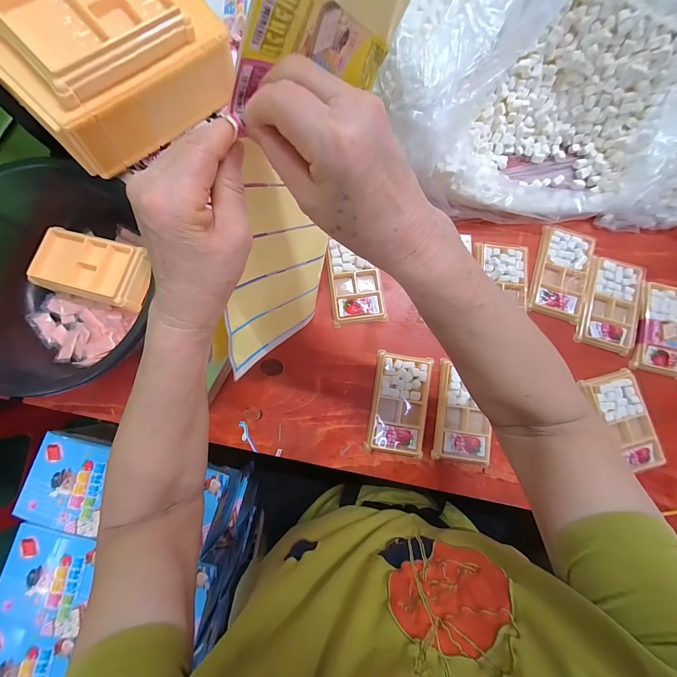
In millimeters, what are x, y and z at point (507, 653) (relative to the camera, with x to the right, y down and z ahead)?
(104, 194, 181)

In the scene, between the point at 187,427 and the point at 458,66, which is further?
the point at 458,66

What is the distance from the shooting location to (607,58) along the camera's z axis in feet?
1.34

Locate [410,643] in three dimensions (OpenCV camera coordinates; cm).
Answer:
(5.0, 21.4, 20.6)

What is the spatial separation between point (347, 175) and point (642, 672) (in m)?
0.29

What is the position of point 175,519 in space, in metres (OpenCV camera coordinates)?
(-0.146, 0.162, 0.263)

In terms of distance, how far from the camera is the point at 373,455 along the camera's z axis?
0.41 metres

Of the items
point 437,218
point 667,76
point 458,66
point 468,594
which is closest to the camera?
point 437,218

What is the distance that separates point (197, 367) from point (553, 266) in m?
0.50

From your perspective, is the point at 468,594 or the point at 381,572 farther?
the point at 381,572

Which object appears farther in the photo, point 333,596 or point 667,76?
point 667,76

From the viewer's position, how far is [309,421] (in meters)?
0.41

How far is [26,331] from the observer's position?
15.56 inches

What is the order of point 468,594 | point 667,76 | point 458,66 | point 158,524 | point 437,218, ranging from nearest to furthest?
1. point 437,218
2. point 468,594
3. point 158,524
4. point 458,66
5. point 667,76

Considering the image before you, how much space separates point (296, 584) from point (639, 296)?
23.30 inches

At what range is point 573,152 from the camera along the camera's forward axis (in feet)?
1.56

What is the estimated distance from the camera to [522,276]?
438 mm

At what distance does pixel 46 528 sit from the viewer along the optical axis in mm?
504

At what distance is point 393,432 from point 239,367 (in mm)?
228

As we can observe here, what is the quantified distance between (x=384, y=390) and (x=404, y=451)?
3.39 inches

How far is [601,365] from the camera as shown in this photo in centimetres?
44.2

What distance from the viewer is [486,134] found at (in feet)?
1.45

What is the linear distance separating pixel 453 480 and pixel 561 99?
59.5cm
